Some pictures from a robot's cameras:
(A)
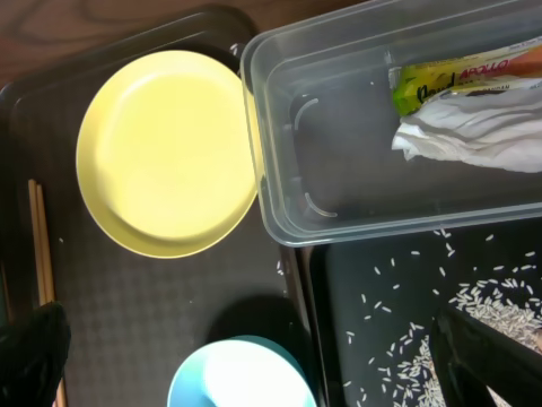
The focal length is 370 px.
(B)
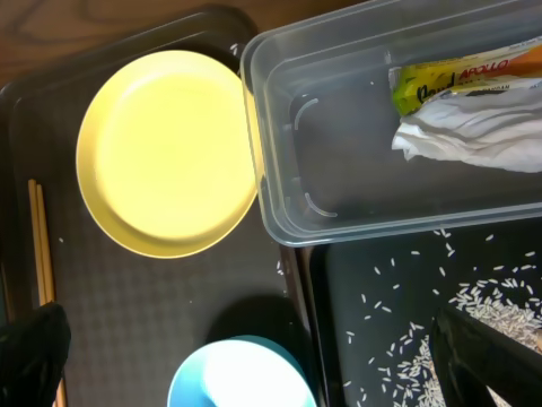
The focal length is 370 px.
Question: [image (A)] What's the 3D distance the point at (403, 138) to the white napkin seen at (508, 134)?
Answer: 70 mm

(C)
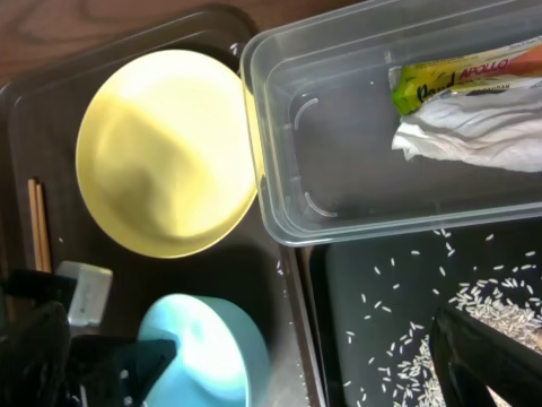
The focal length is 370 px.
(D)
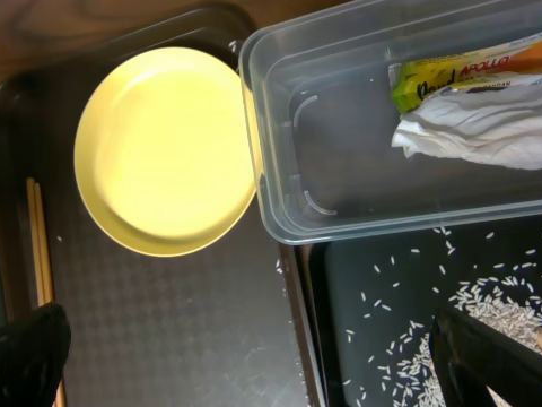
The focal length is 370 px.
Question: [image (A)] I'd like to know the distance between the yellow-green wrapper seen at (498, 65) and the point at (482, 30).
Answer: 34 mm

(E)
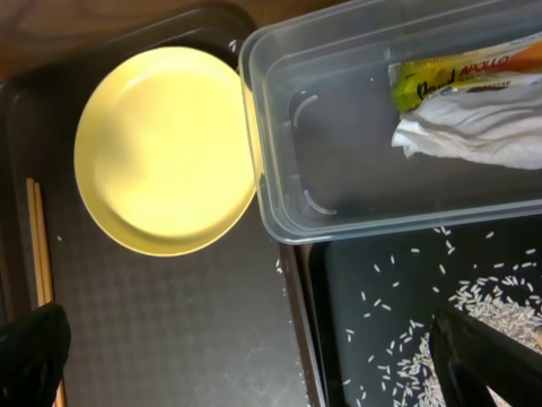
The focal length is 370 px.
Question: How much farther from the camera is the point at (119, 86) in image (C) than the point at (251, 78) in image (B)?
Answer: 110 mm

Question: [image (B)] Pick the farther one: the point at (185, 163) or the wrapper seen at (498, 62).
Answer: The point at (185, 163)

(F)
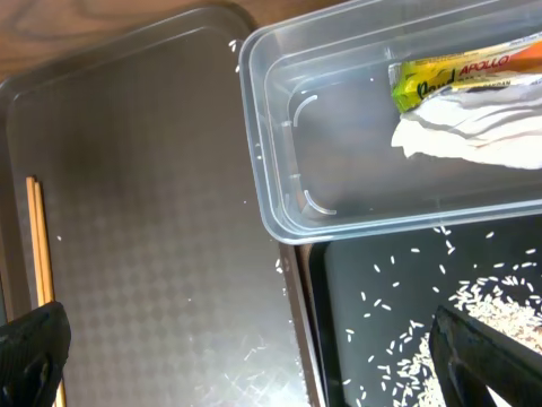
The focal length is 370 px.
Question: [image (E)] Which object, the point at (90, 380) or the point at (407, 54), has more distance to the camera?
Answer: The point at (90, 380)

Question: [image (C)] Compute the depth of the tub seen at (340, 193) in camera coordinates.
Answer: 307 mm

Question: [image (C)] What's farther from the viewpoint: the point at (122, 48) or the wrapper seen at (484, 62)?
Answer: The point at (122, 48)

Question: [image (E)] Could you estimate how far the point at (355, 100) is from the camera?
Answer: 303 mm

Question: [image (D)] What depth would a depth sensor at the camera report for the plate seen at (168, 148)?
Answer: 339 mm

